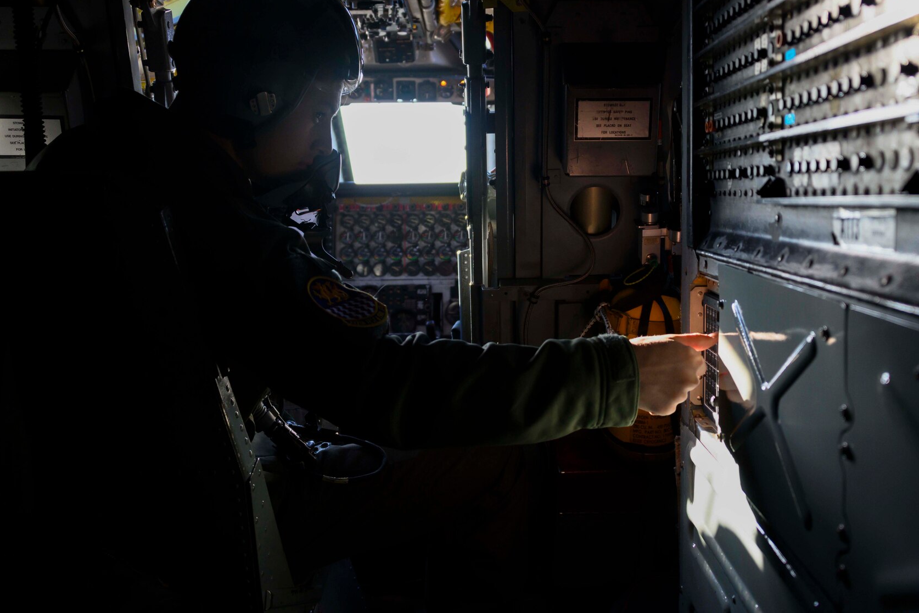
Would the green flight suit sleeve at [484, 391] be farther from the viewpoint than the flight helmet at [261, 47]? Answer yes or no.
No
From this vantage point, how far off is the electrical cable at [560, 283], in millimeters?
Maybe 1627 mm.
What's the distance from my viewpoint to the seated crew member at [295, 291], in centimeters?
81.5 cm.
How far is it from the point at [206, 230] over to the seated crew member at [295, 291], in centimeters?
Estimated: 13.1 cm.
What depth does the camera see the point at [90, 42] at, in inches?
Roughly 60.9 in from the viewpoint.
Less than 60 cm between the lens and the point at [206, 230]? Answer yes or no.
No
